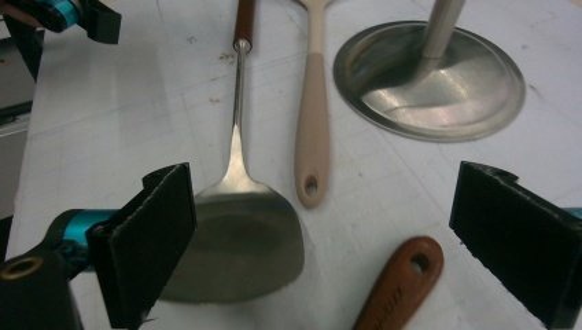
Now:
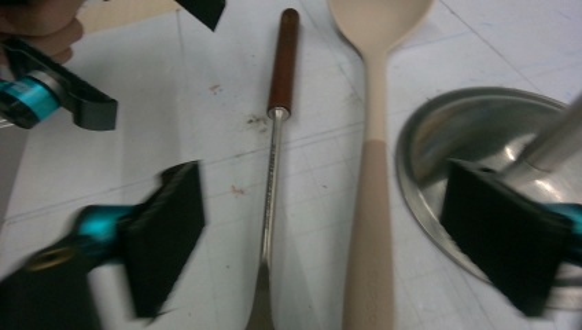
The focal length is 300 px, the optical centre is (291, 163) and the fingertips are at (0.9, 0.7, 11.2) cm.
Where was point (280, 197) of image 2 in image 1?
[246, 100]
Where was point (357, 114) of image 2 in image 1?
[304, 46]
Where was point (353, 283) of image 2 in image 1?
[300, 135]
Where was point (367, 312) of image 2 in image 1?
[310, 147]
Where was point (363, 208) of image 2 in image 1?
[306, 93]
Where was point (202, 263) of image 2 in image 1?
[190, 145]
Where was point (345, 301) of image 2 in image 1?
[295, 149]
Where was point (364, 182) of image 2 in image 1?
[307, 78]
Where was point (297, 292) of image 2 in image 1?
[262, 153]
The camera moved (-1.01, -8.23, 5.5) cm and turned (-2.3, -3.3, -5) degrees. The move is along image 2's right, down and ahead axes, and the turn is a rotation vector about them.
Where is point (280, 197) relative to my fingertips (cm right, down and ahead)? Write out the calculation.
Same point in image 1: (246, 100)
Lens distortion: small
Without the rotation = (246, 100) rotated by (2.3, 3.3, 5) degrees = (269, 85)
Shift in y = 85 - 197 = -112 px
Pixels from centre = 85 - 163 = -78 px
Depth = (focal length * move down - pixels from centre * move ahead) / shift = (300 * (-8.23) - (-78) * 5.5) / (-112) = (-2469 - (-429)) / (-112) = -2040 / (-112) = 18.2 cm
Right of the camera = (x - centre x) * depth / focal length = (280 - 291) * 18.2 / 300 = -0.7 cm
Down from the camera = (y - centre y) * depth / focal length = (197 - 163) * 18.2 / 300 = 2.1 cm
Offset = (right, down, depth) - fingertips = (-0.7, 2.1, 18.2) - (0.9, 0.7, 11.2) = (-1.6, 1.4, 7.0) cm
Would closing now pinch that exact spot? no
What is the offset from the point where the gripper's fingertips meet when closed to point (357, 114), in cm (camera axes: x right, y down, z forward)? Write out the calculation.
Same point in image 1: (304, 46)
Lens distortion: small
Without the rotation = (304, 46) rotated by (2.3, 3.3, 5) degrees = (333, 34)
Shift in y = 34 - 114 = -80 px
Pixels from centre = 34 - 163 = -129 px
Depth = (focal length * move down - pixels from centre * move ahead) / shift = (300 * (-8.23) - (-129) * 5.5) / (-80) = (-2469 - (-709.5)) / (-80) = -1759.5 / (-80) = 22.0 cm
Right of the camera = (x - centre x) * depth / focal length = (357 - 291) * 22.0 / 300 = 4.8 cm
Down from the camera = (y - centre y) * depth / focal length = (114 - 163) * 22.0 / 300 = -3.6 cm
Offset = (right, down, depth) - fingertips = (4.8, -3.6, 22.0) - (0.9, 0.7, 11.2) = (3.9, -4.3, 10.8) cm
Would closing now pinch that exact spot? no
